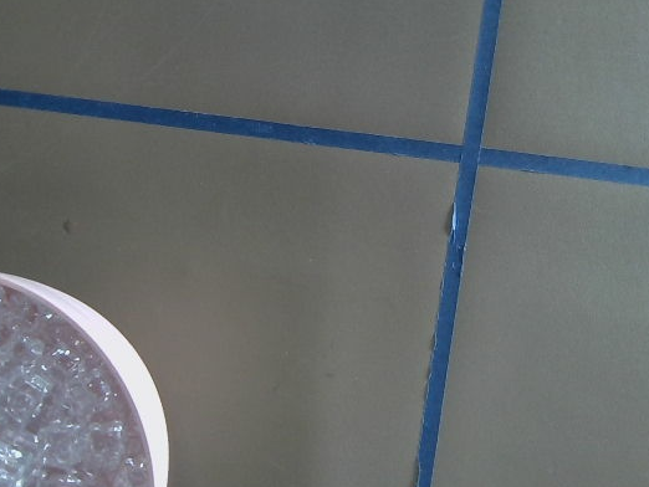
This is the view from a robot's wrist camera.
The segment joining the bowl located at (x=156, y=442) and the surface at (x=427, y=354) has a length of 159 millimetres.
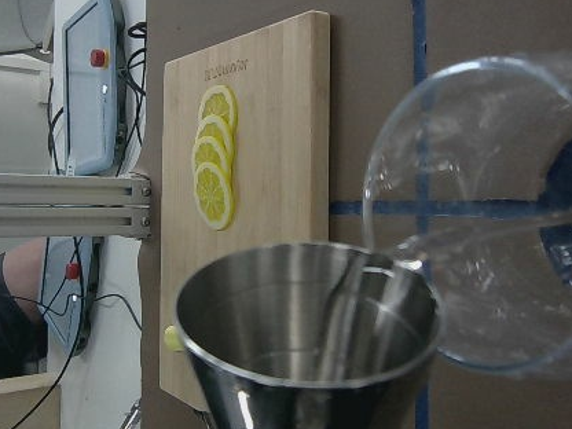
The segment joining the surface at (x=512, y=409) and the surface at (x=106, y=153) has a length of 786 millimetres.
